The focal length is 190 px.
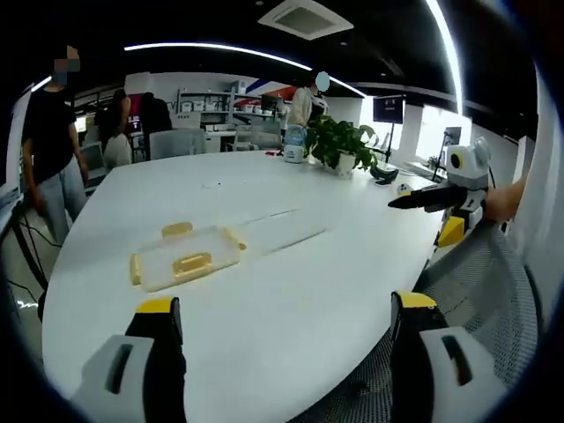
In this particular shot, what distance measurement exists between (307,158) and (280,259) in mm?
894

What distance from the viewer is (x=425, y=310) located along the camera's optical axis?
0.065 metres

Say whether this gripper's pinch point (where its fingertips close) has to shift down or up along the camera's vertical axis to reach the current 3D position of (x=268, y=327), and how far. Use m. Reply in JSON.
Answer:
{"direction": "down", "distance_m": 0.088}

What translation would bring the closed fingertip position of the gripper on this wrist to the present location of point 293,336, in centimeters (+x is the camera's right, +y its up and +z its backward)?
(1.1, -9.6, -5.8)

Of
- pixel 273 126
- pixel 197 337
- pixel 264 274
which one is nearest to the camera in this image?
pixel 197 337

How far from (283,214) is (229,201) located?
152 mm

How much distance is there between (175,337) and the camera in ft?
0.201

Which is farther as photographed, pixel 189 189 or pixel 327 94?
pixel 327 94

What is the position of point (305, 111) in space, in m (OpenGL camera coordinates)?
(0.153, 0.769, -1.291)

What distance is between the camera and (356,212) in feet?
1.664

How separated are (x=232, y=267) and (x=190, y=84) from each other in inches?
198.66

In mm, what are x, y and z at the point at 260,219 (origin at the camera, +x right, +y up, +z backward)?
(-56, -20, -415)

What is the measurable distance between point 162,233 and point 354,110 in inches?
260.12

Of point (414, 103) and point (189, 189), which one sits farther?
point (414, 103)

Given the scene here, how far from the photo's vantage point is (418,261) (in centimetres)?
32.1

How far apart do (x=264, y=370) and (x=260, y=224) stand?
0.296m

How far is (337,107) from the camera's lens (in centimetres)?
576.5

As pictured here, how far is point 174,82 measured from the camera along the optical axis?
310.1 cm

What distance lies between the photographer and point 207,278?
244mm

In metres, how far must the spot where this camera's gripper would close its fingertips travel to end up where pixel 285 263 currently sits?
0.177

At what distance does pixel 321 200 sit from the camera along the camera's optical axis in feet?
1.832

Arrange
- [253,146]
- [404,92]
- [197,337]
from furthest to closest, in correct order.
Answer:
[404,92] > [253,146] > [197,337]

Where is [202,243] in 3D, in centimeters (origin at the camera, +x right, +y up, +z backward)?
(-15.0, -5.9, -31.0)

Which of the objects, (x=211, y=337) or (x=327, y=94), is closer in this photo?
(x=211, y=337)

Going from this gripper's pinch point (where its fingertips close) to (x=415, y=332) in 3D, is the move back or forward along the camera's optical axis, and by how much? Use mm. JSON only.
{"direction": "back", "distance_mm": 70}

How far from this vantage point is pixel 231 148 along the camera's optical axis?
2878 mm

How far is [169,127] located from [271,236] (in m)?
2.183
